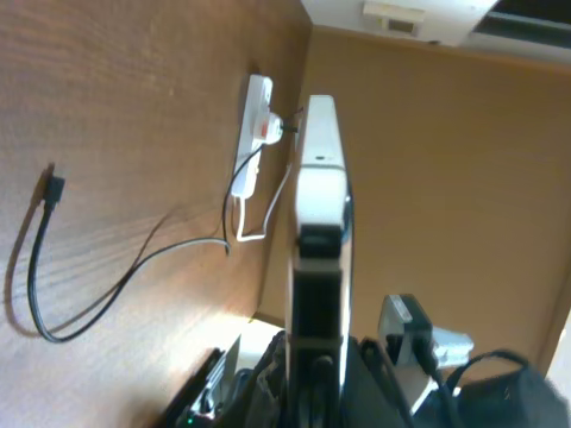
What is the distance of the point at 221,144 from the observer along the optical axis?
1.941 feet

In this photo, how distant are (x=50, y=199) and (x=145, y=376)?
32.3cm

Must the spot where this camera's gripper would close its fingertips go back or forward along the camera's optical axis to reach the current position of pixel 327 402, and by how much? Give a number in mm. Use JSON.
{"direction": "back", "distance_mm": 31}

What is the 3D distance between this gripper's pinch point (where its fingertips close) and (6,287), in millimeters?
274

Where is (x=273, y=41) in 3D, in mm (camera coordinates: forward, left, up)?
(711, 22, 317)

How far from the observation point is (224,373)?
808 mm

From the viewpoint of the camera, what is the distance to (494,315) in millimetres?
964

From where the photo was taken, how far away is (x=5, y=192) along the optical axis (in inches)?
10.40

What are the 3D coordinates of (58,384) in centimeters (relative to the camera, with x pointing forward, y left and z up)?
(35.8, 20.0, -15.1)

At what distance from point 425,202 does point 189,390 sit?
686 millimetres

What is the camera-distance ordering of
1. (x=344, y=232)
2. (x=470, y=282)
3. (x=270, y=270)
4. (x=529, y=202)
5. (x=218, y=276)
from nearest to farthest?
1. (x=344, y=232)
2. (x=218, y=276)
3. (x=529, y=202)
4. (x=470, y=282)
5. (x=270, y=270)

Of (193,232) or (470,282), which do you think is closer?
(193,232)

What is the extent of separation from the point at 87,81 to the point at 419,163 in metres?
0.817

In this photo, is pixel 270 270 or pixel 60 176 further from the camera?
pixel 270 270

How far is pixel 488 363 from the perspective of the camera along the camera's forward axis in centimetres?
98.6

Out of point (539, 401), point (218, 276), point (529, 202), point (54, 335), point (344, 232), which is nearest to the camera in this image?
point (344, 232)

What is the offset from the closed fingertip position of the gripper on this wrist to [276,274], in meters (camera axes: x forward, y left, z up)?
(1.039, 0.031, -0.141)

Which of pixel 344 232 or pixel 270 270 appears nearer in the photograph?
pixel 344 232

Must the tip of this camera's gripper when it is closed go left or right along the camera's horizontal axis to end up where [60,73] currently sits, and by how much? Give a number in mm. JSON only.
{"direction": "left", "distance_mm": 164}

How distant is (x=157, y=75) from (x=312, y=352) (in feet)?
1.278

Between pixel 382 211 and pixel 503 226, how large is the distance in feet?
1.006

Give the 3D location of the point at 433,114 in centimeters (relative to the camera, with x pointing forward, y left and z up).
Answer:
(93.7, -37.1, 24.9)

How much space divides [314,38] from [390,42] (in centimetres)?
19.5

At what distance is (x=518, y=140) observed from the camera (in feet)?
2.933

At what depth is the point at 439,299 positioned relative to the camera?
0.993 meters

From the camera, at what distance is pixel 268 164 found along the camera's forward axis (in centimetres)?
86.5

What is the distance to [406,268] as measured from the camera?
1004 millimetres
